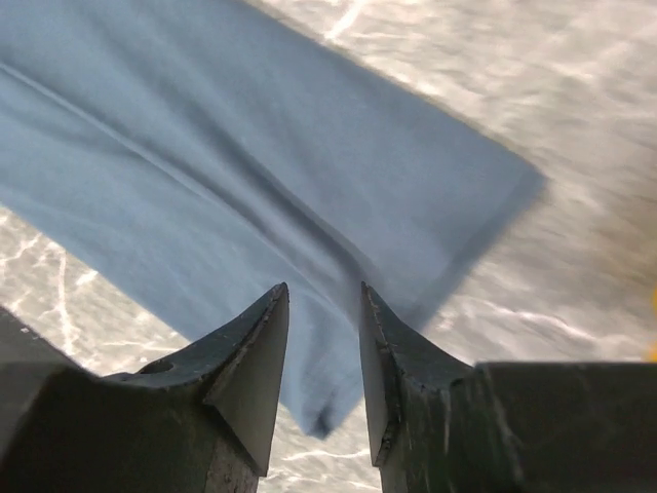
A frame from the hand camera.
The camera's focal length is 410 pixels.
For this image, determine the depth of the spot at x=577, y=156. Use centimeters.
~17.2 centimeters.

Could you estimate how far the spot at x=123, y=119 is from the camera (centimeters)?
~24.7 centimeters.

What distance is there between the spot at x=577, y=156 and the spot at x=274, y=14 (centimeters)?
~15.3 centimeters.

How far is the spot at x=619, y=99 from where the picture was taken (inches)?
~6.3 inches.

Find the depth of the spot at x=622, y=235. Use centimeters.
~17.9 centimeters.

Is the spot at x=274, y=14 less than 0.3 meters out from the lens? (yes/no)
Yes.

